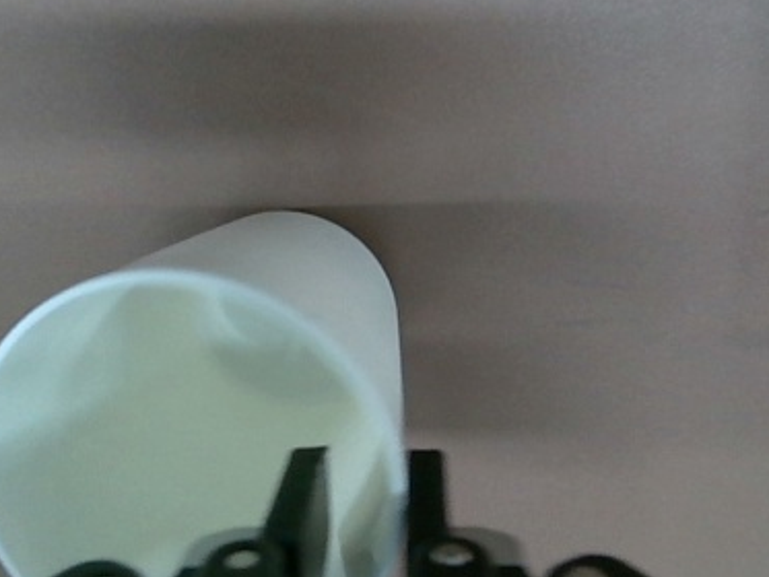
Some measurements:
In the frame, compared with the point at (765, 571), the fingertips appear higher.
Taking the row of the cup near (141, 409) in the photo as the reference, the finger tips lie below it.
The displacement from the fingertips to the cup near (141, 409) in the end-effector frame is 5.2 cm left, 1.0 cm up and 2.0 cm forward.
